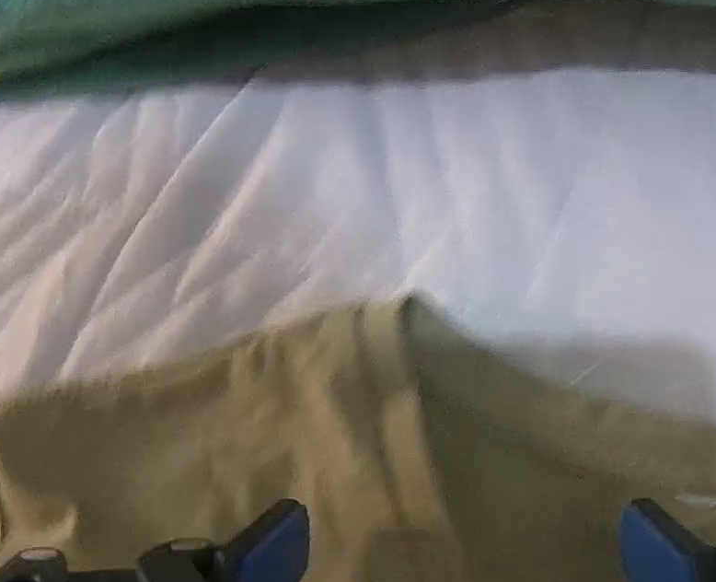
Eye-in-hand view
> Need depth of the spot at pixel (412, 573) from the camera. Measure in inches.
around 5 inches
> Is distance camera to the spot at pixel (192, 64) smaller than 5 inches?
no
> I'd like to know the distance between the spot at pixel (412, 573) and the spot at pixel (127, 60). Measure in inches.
around 9 inches
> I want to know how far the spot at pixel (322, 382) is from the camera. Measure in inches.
around 7 inches
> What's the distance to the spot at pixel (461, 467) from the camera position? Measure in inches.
around 6 inches
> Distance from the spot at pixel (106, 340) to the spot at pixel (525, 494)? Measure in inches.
around 5 inches
